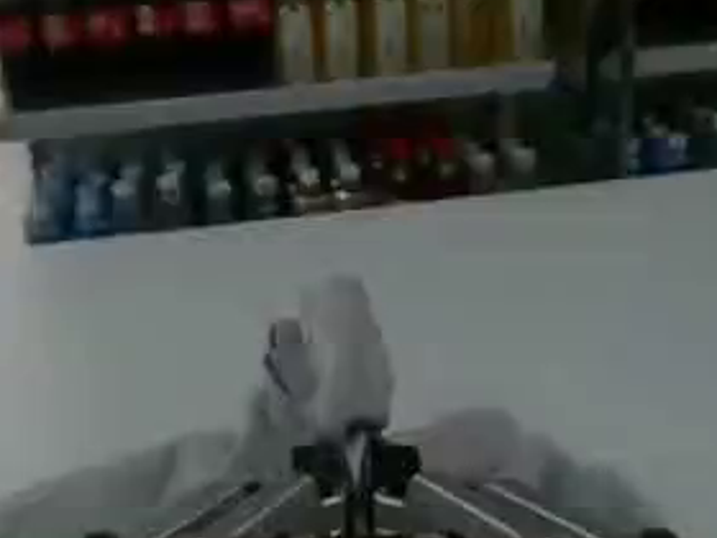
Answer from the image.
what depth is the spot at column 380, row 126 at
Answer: roughly 1.51 metres
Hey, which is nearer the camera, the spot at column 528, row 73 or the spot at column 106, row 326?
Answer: the spot at column 106, row 326
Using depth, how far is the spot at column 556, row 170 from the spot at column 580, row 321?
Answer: roughly 1.03 metres
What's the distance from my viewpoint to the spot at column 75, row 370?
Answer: roughly 0.42 metres
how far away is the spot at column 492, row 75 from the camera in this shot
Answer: roughly 1.33 metres
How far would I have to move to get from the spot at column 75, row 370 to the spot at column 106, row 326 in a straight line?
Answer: roughly 0.05 metres
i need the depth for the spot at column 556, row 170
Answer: roughly 1.43 metres
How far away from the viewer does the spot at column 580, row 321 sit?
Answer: roughly 0.44 metres
